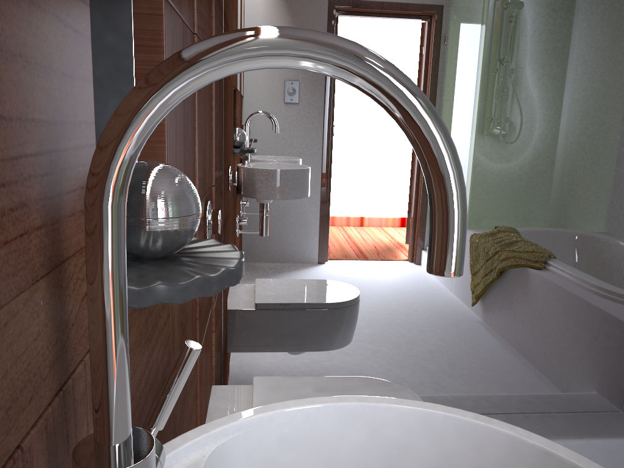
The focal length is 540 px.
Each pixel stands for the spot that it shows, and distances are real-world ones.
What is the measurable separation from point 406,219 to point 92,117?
1.42m

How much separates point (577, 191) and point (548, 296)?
366 millimetres

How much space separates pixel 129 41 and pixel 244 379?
1.33 meters

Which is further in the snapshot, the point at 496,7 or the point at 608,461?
the point at 608,461

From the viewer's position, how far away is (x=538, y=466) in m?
0.45

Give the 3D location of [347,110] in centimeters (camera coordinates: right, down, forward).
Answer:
(11, -38, 165)

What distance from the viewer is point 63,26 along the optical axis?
0.33 meters

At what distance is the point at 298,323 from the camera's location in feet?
5.82

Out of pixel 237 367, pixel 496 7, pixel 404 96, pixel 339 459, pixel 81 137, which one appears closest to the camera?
pixel 404 96

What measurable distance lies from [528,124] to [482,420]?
1428 mm

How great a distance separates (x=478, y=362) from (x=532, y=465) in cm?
148

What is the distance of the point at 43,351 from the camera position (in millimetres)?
310

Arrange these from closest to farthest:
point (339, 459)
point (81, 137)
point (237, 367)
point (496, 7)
point (81, 137) → point (339, 459) → point (496, 7) → point (237, 367)

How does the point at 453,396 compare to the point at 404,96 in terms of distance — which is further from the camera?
the point at 453,396

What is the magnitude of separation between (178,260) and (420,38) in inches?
51.5

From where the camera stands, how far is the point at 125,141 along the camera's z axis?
25cm

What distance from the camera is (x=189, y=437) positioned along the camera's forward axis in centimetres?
44

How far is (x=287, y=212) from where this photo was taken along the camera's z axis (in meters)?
1.69

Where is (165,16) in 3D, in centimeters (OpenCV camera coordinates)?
(-19, -28, 69)

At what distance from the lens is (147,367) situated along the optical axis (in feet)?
1.99

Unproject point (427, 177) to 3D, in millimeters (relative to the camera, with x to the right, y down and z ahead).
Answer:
(57, -28, 269)

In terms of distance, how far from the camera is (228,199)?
1667mm

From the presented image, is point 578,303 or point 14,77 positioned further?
point 578,303
